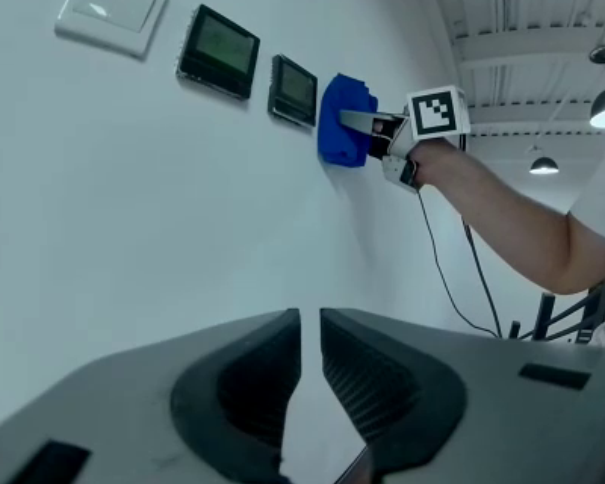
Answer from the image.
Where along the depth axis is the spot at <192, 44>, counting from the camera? 16.3 centimeters
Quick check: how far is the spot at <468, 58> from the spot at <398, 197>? 237.3 centimeters
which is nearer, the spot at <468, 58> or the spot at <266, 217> The spot at <266, 217>
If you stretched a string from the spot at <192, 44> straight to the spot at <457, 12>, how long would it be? 259.4 centimeters
